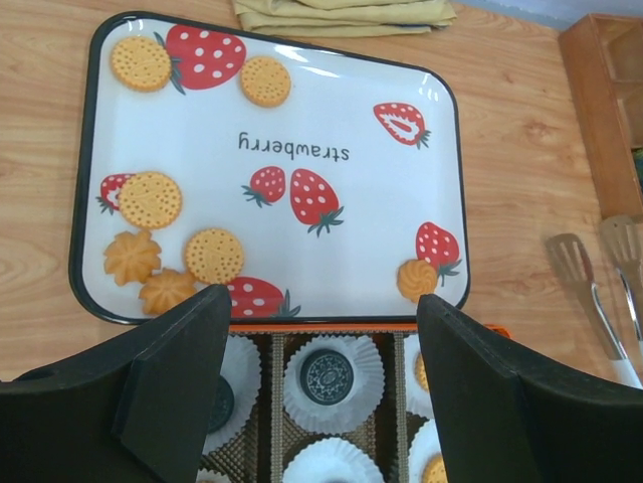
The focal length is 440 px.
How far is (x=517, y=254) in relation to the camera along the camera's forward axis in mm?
479

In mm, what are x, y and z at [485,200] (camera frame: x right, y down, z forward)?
(181, -45, 478)

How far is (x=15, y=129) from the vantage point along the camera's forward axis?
33.8 cm

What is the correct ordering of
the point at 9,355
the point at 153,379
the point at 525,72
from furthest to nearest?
1. the point at 525,72
2. the point at 9,355
3. the point at 153,379

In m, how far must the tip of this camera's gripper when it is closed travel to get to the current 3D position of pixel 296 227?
0.250

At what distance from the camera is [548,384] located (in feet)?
0.232

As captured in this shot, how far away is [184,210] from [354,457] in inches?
9.86

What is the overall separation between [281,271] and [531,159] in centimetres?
33.6

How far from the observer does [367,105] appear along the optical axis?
0.444 meters

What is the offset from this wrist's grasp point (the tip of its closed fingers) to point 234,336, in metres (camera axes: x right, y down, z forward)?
(-0.068, 0.055, 0.191)

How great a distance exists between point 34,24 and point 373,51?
31.3cm

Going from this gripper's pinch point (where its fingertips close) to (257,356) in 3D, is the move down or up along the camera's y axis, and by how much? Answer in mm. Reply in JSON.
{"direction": "down", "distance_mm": 70}

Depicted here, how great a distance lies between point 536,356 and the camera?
0.294 feet

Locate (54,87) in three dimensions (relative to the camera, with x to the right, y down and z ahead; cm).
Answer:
(-21.9, -12.6, 35.4)

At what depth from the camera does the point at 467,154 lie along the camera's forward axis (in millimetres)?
482

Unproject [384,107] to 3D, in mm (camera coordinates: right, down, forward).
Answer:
(65, -139, 451)

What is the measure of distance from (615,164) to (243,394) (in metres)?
0.495

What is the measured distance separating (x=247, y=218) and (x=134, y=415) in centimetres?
31.0

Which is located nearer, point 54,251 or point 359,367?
point 54,251

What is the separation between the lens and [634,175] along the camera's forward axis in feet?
1.623

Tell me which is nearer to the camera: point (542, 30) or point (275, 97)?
point (275, 97)

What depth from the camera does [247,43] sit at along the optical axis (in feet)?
1.347

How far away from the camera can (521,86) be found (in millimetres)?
530

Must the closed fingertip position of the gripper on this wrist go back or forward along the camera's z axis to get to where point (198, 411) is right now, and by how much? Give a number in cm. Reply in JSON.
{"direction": "back", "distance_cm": 3.2}

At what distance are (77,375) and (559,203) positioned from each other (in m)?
0.552

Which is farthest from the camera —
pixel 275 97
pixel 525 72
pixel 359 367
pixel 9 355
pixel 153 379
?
pixel 525 72

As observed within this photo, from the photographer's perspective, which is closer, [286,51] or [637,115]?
[286,51]
